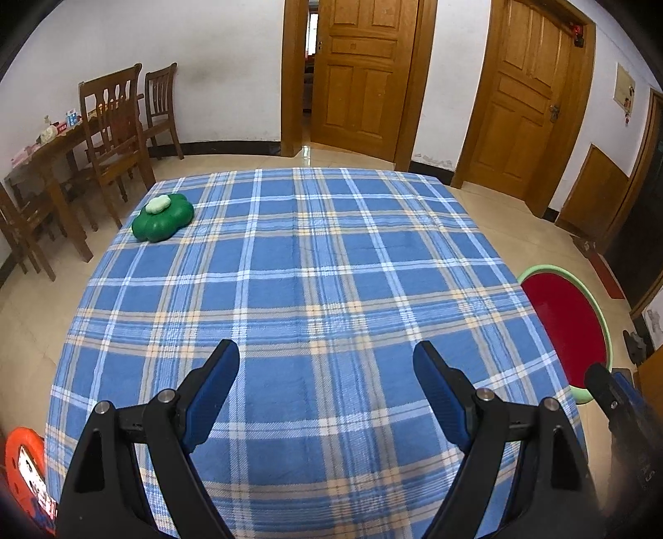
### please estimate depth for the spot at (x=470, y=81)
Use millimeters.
Roughly 1119 mm from the viewpoint.

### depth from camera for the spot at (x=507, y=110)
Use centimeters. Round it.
The depth is 131 cm.

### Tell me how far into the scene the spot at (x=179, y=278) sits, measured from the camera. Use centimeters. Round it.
The spot at (x=179, y=278) sits about 24 cm away.

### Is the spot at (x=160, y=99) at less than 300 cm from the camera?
Yes

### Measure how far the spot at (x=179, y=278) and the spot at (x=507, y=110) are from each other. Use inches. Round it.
Roughly 90 in.

